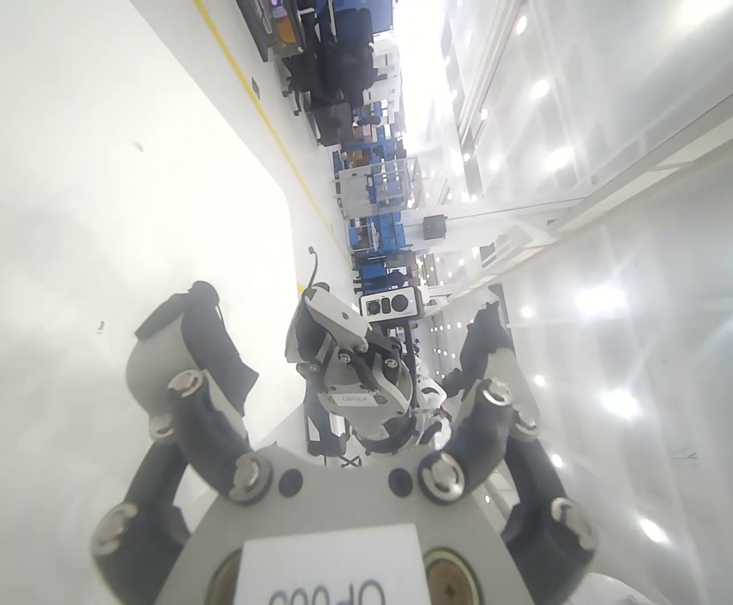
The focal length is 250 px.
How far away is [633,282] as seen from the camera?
3201 millimetres

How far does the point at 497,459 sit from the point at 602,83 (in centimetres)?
512.5

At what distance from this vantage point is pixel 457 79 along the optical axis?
527.2 centimetres

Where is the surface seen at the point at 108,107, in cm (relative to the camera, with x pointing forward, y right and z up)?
(24.8, -23.7, 18.7)

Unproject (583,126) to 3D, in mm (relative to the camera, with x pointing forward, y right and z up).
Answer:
(3548, 3207, 2419)

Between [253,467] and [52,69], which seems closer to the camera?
[253,467]

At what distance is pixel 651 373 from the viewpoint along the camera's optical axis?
3.099 metres

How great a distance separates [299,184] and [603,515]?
6446 millimetres

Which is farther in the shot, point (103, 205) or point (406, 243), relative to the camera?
point (406, 243)

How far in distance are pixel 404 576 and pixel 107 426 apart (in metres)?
0.274

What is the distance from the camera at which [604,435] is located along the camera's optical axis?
12.206 ft

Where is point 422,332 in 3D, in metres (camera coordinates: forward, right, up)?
(7.619, 2.110, -0.938)

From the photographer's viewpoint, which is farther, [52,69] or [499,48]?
[499,48]

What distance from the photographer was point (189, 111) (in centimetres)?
36.7

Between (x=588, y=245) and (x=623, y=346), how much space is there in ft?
5.161

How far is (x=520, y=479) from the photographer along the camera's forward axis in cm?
7.7

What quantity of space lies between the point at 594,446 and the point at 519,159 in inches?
193.96

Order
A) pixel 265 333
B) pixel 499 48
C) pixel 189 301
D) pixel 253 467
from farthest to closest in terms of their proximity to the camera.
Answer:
pixel 499 48, pixel 265 333, pixel 189 301, pixel 253 467

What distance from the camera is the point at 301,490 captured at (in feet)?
0.204

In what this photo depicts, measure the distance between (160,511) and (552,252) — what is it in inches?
235.24

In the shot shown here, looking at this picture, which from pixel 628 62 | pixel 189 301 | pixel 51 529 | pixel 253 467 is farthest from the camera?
pixel 628 62

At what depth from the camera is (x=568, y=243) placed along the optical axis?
431.5 centimetres

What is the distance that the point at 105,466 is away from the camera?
0.677 ft
